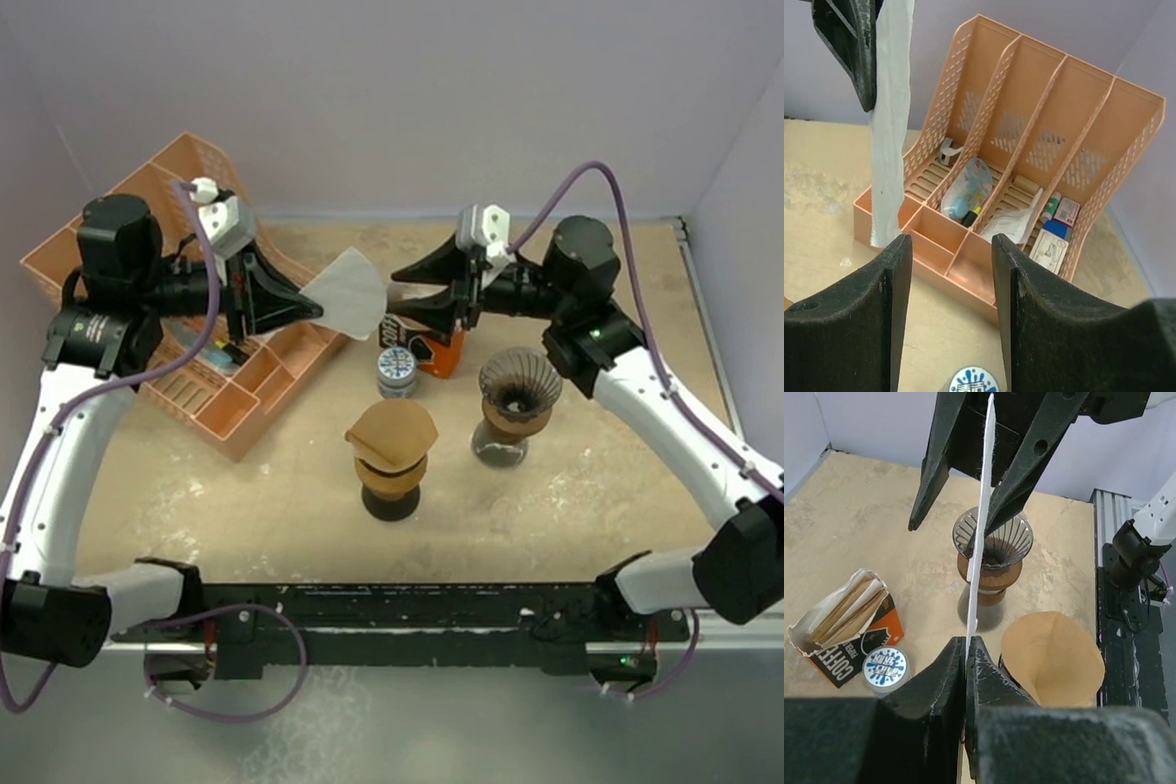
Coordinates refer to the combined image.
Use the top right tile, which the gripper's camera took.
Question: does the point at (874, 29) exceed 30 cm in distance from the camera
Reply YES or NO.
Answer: NO

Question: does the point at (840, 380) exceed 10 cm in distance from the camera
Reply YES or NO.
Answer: NO

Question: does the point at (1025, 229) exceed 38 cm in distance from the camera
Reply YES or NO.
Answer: YES

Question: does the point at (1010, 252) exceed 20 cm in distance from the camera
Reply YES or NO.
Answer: NO

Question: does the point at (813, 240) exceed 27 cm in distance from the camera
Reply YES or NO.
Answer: YES

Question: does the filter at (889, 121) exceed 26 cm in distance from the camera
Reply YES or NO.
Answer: NO

